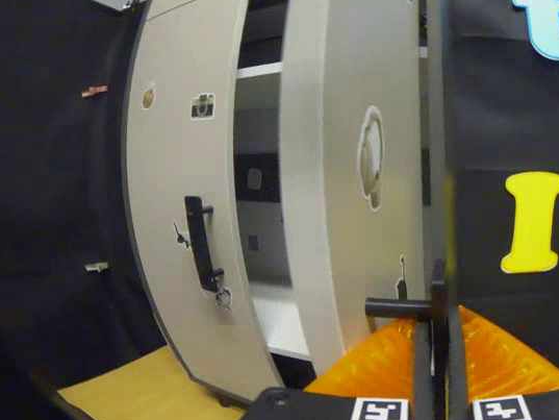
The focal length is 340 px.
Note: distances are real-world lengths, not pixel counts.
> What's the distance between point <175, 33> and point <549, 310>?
97.9 centimeters.
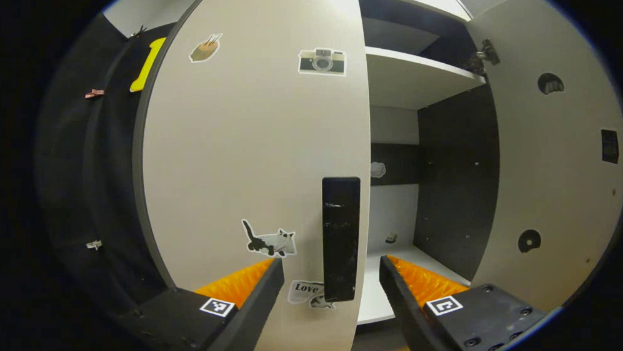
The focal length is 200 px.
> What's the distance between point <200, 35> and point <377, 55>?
23.9 centimeters.
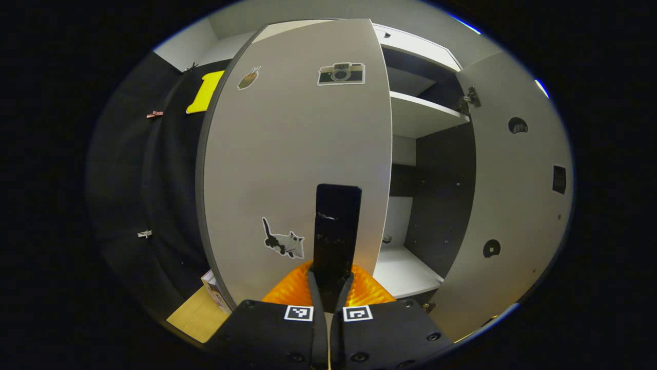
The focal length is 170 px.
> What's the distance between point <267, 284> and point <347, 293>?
19.4 centimeters.
